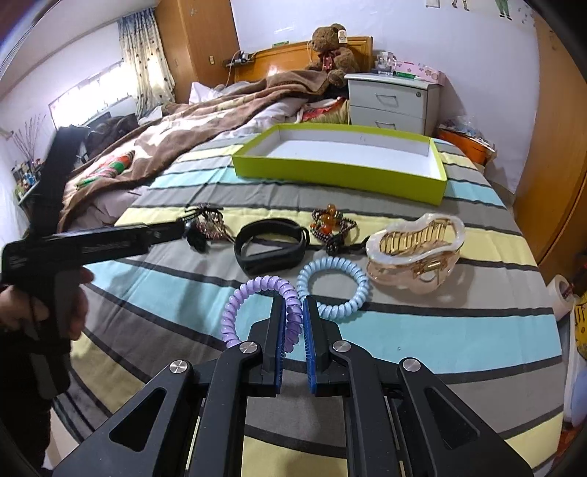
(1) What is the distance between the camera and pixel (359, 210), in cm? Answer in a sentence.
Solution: The distance from the camera to pixel (359, 210) is 22.7 centimeters.
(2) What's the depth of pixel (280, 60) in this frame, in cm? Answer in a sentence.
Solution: From where the picture was taken, pixel (280, 60) is about 138.6 centimeters away.
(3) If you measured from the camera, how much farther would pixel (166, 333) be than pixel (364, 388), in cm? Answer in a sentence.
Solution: Pixel (166, 333) is more remote from the camera than pixel (364, 388) by 10.1 centimeters.
